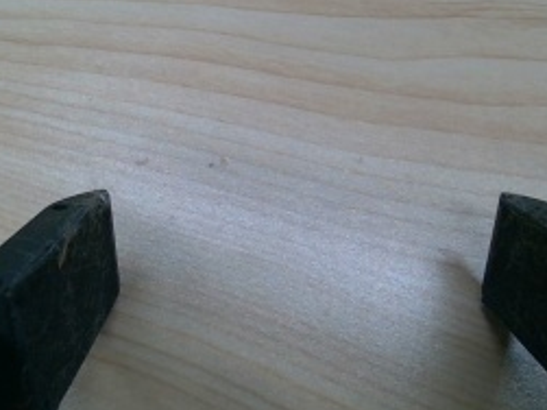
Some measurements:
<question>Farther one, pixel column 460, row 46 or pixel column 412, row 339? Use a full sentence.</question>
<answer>Between pixel column 460, row 46 and pixel column 412, row 339, the greater distance from the camera belongs to pixel column 460, row 46.</answer>
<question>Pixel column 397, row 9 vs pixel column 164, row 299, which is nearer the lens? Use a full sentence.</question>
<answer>For pixel column 397, row 9 versus pixel column 164, row 299, closer to the camera is pixel column 164, row 299.</answer>
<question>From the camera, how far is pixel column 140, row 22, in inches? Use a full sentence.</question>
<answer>Measured from the camera, pixel column 140, row 22 is 6.0 inches away.</answer>
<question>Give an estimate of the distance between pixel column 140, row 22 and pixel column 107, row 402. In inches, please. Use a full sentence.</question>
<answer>Measured in 3D, the distance from pixel column 140, row 22 to pixel column 107, row 402 is 4.5 inches.</answer>
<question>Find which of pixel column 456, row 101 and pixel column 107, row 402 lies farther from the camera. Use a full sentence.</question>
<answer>Given pixel column 456, row 101 and pixel column 107, row 402, the farther one from the lens is pixel column 456, row 101.</answer>
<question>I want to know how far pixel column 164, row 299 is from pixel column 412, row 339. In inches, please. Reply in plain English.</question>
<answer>Straight-line distance, pixel column 164, row 299 to pixel column 412, row 339: 2.3 inches.</answer>
